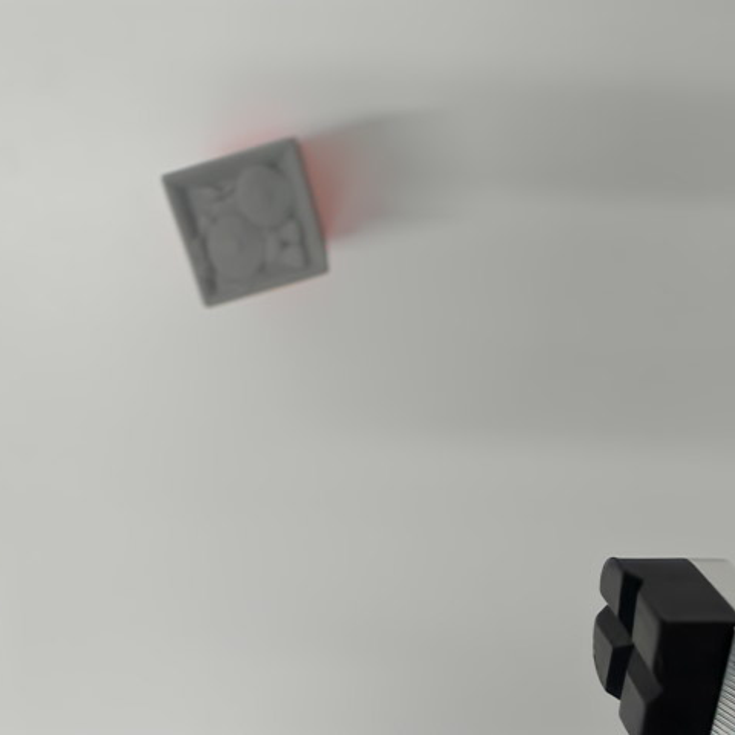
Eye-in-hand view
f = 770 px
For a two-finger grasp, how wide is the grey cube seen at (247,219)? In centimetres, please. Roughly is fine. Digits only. 5
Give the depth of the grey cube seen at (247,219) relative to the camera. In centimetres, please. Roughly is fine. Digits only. 31
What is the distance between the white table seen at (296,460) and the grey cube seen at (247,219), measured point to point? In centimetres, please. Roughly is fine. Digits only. 18
